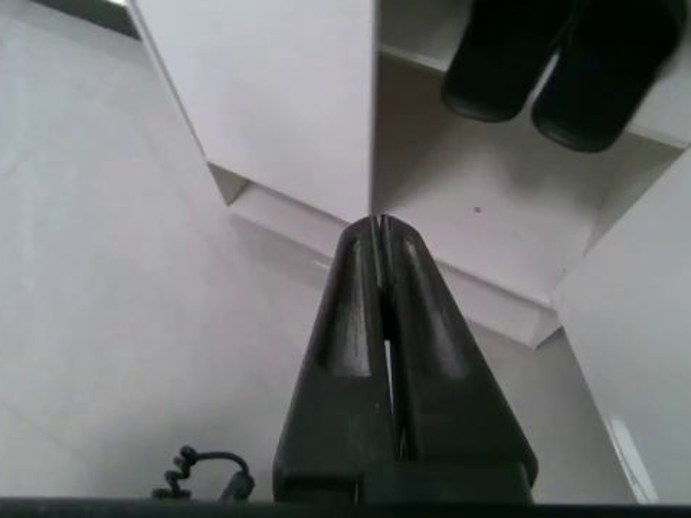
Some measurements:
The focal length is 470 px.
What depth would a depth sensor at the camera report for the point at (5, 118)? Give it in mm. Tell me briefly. Roughly 1029 mm.
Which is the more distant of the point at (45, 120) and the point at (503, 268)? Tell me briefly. That's the point at (45, 120).
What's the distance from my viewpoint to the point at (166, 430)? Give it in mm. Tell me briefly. Somewhere near 737 mm.
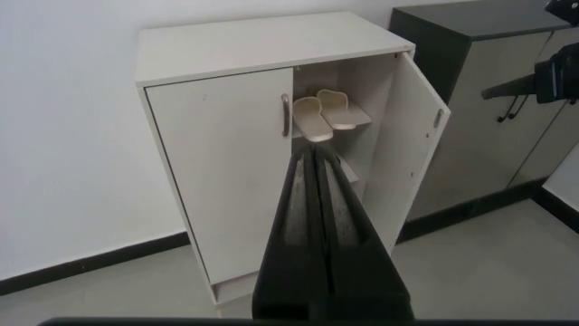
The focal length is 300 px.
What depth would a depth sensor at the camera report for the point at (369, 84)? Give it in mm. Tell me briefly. Roughly 808 mm.
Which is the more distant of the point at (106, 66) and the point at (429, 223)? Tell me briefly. That's the point at (429, 223).
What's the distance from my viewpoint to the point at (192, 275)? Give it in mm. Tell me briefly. Somewhere near 1124 mm.
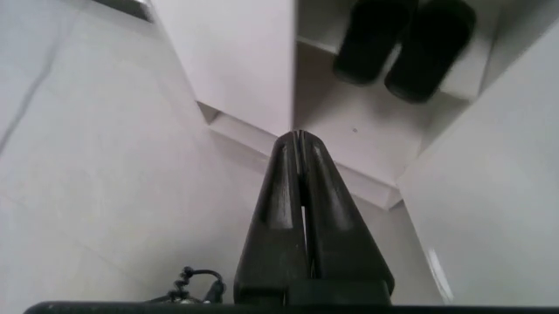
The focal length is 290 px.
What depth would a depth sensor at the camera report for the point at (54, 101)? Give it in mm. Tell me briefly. Roughly 1010 mm.
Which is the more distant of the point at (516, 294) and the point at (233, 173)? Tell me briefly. That's the point at (233, 173).
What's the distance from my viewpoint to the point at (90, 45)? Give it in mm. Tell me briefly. Somewhere near 1102 mm.
